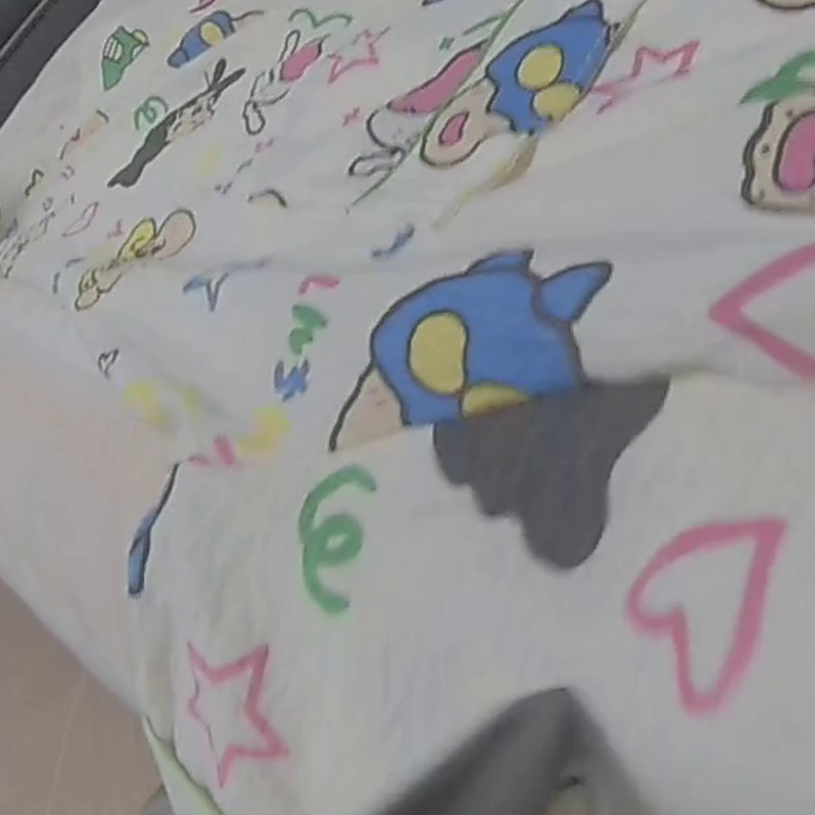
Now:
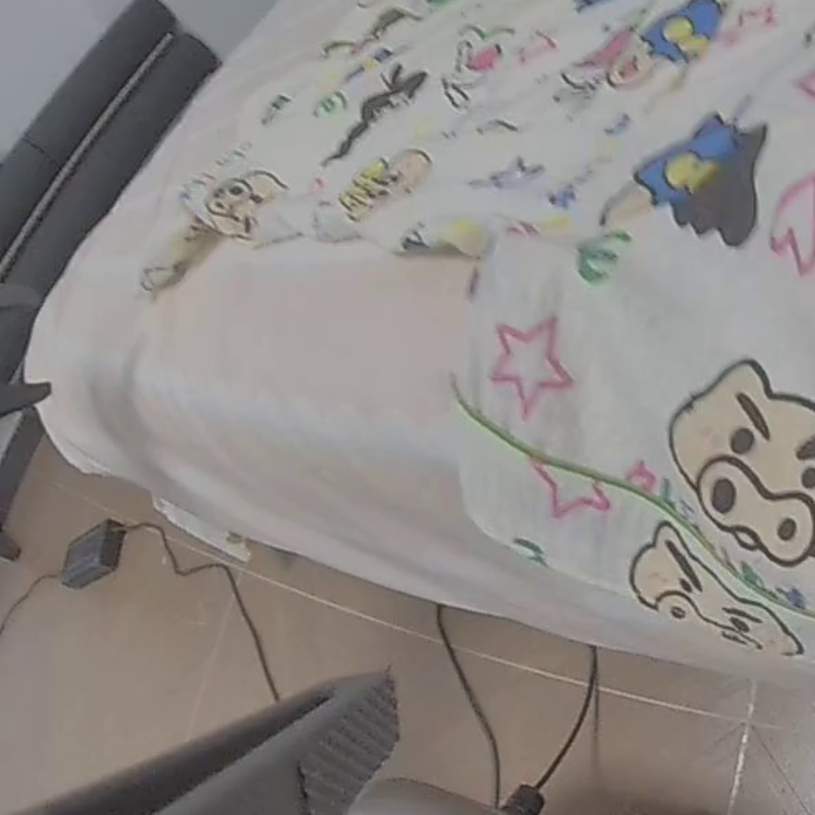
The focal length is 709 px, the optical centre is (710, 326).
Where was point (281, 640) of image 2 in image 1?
hidden
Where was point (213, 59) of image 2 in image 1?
out of view
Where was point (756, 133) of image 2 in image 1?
[613, 389]
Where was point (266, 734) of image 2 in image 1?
on the gripper
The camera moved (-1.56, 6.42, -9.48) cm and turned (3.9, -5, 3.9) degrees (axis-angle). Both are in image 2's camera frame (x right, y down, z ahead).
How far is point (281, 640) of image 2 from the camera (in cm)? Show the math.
Match in image 1: hidden, so can't triangulate
Depth: about 77.8 cm
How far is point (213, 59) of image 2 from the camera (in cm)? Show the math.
Match in image 1: out of view, so can't triangulate
Depth: about 187.3 cm
